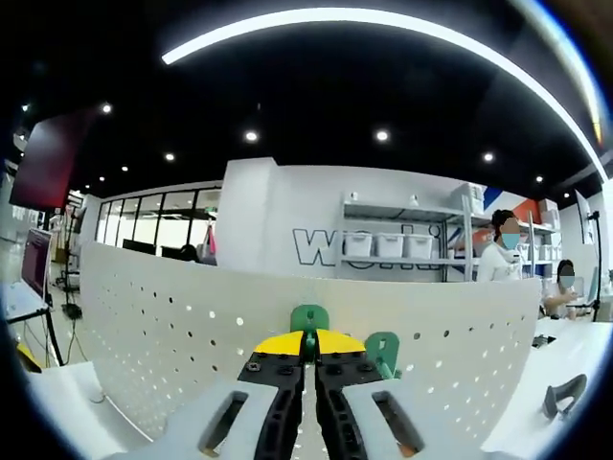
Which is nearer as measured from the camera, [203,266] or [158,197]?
[203,266]

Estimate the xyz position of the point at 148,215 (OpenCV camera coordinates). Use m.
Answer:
(-3.775, -0.519, 3.638)

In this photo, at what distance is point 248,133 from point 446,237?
9.605 ft

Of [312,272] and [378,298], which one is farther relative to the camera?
[312,272]

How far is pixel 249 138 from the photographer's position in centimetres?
223.7

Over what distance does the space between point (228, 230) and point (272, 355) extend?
2624mm

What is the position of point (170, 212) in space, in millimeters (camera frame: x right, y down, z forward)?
(-2965, -530, 3542)

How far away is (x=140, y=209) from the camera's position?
3.725 meters

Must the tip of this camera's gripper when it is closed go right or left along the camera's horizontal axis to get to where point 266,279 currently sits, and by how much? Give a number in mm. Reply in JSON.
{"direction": "left", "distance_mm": 41}

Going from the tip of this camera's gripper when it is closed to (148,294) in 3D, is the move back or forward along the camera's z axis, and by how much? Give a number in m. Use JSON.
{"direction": "forward", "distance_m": 0.025}

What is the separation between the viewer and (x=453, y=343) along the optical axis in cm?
11.0

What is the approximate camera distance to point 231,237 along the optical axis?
2.462 m

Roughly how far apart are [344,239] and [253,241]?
3.631ft

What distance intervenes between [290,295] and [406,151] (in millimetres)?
3042

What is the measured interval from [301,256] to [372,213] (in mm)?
1039

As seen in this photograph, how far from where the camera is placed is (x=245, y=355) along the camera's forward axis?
0.430 ft

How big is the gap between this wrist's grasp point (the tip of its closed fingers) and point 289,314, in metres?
0.025

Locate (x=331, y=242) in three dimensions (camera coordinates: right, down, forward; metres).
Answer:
(0.283, 0.073, 2.583)

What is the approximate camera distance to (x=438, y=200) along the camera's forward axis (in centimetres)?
249.6

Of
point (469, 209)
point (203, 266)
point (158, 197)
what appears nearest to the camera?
point (203, 266)

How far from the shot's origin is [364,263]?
97.63 inches

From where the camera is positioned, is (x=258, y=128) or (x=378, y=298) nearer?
(x=378, y=298)

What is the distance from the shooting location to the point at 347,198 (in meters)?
2.026

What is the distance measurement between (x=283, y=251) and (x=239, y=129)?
6.173 feet

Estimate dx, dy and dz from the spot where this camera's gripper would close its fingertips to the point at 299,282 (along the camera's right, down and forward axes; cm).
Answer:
(-1.8, -2.5, 0.6)

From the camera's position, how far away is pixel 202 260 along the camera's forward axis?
90.25 inches

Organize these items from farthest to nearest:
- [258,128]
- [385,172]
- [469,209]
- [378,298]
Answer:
[385,172] → [258,128] → [469,209] → [378,298]
